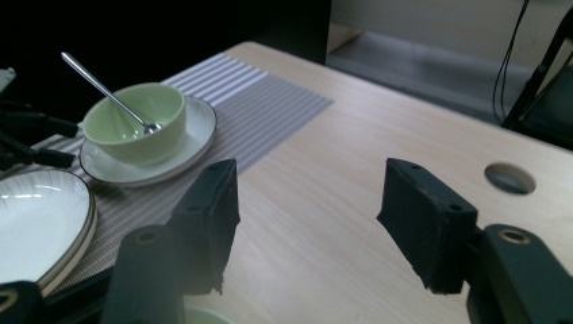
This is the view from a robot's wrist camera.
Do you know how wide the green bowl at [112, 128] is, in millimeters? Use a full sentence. The estimated width of the green bowl at [112, 128] is 121 mm.
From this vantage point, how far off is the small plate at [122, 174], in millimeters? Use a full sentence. Measured from the camera, the small plate at [122, 174] is 369 mm away.
